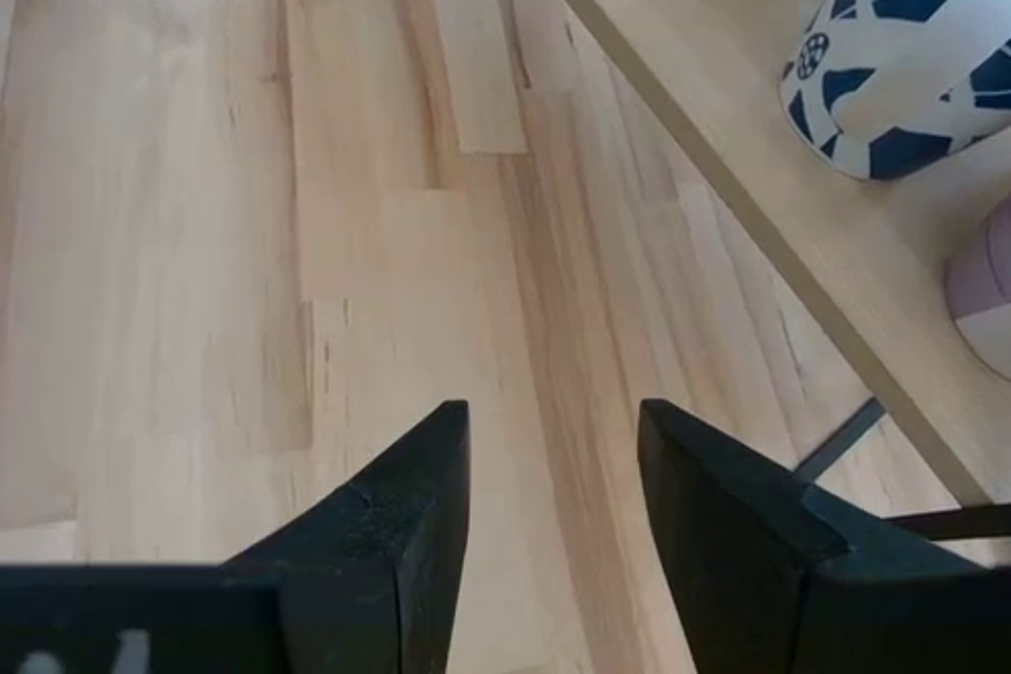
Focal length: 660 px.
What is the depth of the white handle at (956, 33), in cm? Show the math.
Physical span ≈ 1.8 cm
Opposite edges: (936, 13), (983, 61)
Span in the image = √((983 - 936)² + (61 - 13)²) = 67 px
Distance from the camera = focal length × physical span / span in the image = 660 × 1.8 / 67 = 17.7 cm
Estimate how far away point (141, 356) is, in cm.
29.4
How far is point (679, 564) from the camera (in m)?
0.089
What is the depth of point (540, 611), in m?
0.298
